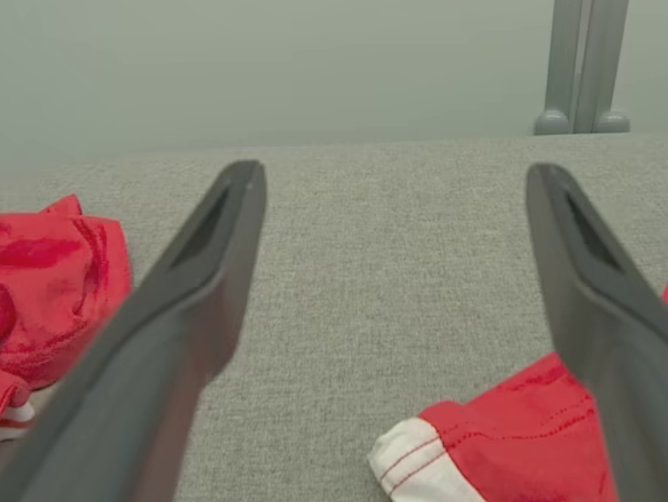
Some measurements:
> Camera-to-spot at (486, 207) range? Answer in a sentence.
From the lens, the spot at (486, 207) is about 357 millimetres away.
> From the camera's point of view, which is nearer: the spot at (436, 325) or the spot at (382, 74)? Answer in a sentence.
In this photo, of the spot at (436, 325) and the spot at (382, 74), the one closer to the camera is the spot at (436, 325).
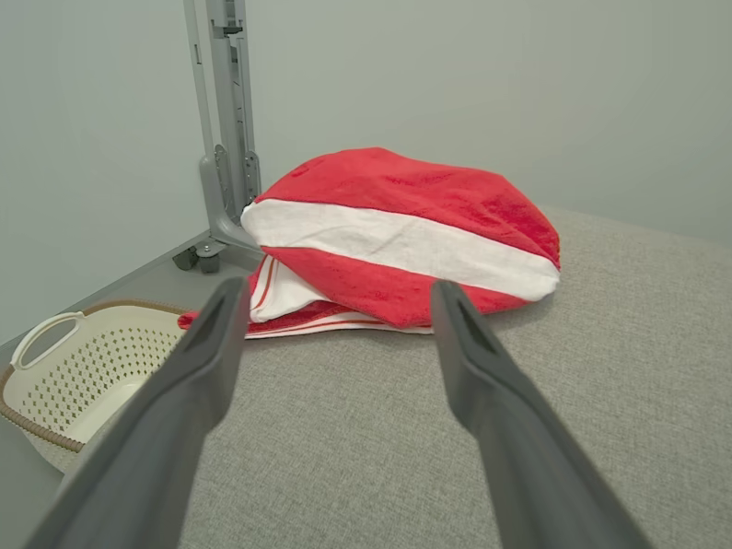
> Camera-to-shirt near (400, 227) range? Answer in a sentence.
From the lens, the shirt near (400, 227) is about 308 millimetres away.
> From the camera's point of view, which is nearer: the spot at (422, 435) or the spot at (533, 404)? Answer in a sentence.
In this photo, of the spot at (422, 435) and the spot at (533, 404), the one closer to the camera is the spot at (533, 404).
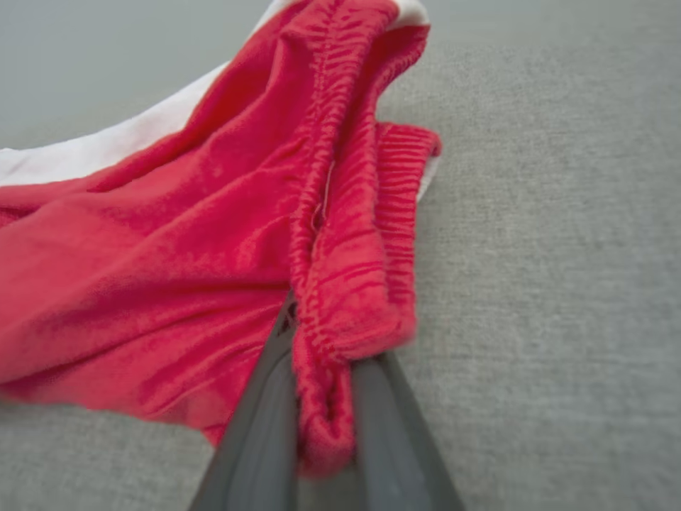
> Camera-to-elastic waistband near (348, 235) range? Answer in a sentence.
From the lens, the elastic waistband near (348, 235) is about 90 millimetres away.
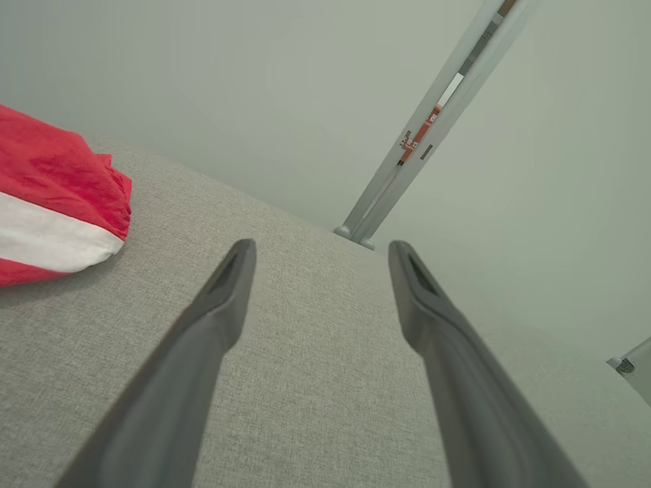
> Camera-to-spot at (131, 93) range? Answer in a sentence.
From the lens, the spot at (131, 93) is about 623 millimetres away.
